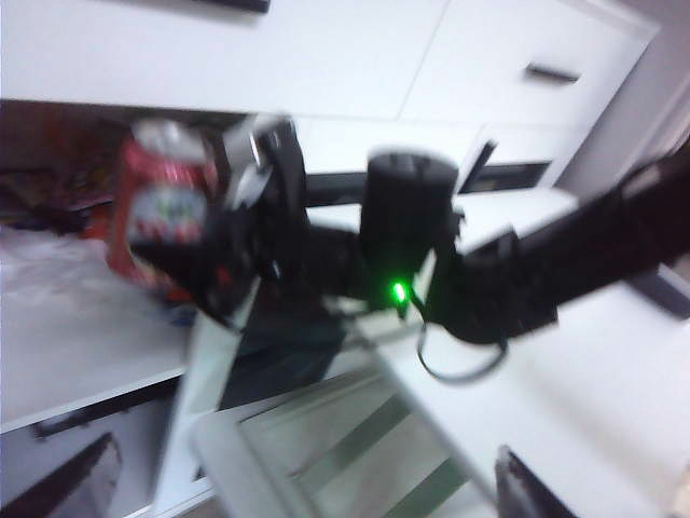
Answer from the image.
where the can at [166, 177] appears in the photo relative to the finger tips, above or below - Above
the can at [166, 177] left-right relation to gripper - Left
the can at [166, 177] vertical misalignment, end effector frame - Down: 2.9 cm
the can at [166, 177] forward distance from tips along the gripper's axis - 24.2 cm
